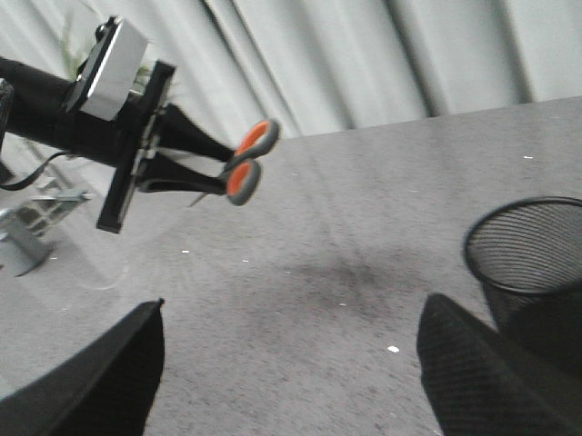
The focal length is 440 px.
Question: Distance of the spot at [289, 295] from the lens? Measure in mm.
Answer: 500

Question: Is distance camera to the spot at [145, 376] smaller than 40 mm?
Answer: no

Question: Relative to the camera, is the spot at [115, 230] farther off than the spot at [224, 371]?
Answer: no

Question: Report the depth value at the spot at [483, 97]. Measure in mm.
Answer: 653

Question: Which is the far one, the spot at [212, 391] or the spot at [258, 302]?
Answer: spot at [258, 302]

